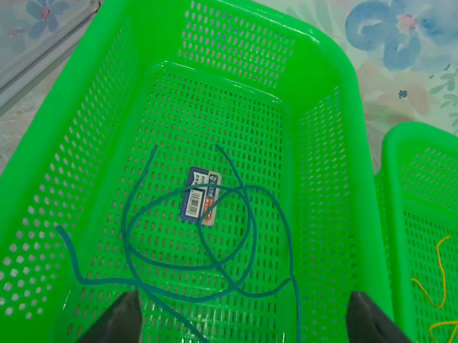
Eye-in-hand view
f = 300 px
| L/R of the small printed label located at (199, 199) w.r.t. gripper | Left |
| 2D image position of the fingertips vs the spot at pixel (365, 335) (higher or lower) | Higher |
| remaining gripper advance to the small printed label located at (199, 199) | 18.0 cm |
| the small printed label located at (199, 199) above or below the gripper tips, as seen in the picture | Above |
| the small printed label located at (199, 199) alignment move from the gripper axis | Left: 4.6 cm and down: 10.4 cm |
